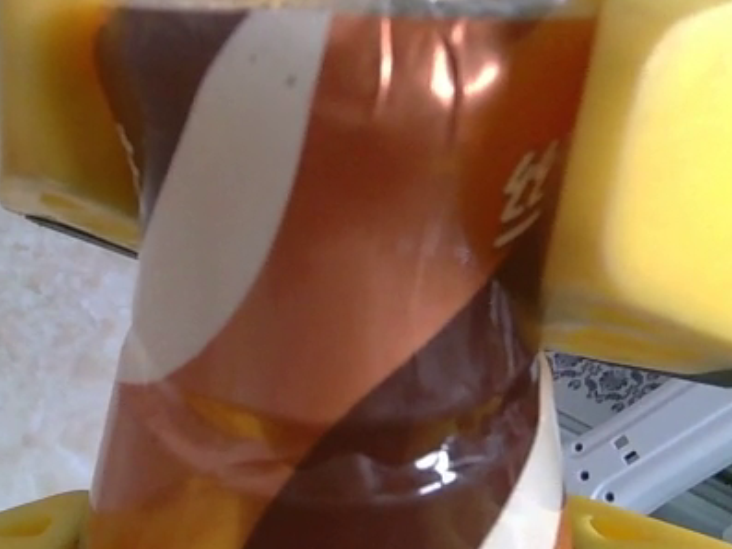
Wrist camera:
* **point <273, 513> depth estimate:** 6.1 cm
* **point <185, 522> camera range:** 6.3 cm
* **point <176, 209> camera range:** 6.0 cm
